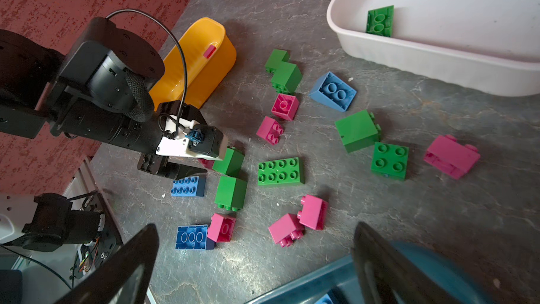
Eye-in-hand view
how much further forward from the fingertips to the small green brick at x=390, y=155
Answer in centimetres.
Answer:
around 12 cm
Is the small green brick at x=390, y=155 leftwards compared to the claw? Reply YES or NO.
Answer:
NO
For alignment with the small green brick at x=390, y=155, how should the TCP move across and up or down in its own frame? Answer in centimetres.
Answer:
15 cm to the right, 4 cm down
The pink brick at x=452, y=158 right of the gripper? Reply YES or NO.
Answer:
YES
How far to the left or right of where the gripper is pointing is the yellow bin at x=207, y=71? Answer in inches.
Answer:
3 in to the left
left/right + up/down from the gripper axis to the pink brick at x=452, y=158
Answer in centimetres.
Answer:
19 cm to the right, 2 cm down
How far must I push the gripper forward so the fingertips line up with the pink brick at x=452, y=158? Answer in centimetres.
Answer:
around 9 cm
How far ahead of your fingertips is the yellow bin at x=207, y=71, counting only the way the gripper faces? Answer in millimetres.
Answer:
around 348 mm
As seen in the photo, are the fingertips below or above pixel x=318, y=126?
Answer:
below
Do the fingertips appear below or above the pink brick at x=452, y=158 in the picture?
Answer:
below
